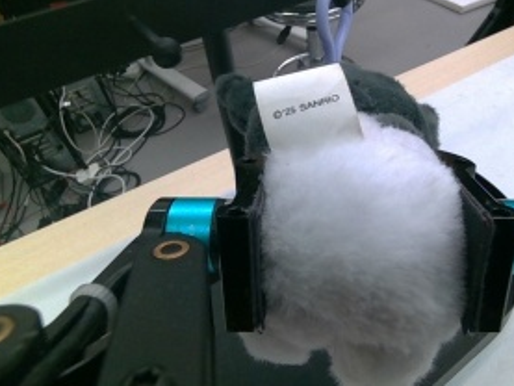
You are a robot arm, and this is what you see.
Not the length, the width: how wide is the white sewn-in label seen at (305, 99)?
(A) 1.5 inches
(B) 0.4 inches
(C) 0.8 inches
C
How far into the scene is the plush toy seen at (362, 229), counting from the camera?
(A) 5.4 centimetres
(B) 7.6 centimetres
B
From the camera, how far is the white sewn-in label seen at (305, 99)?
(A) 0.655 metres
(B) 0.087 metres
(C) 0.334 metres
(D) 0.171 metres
B
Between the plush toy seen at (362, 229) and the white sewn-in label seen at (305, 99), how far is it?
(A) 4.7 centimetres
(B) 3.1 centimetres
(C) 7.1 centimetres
B
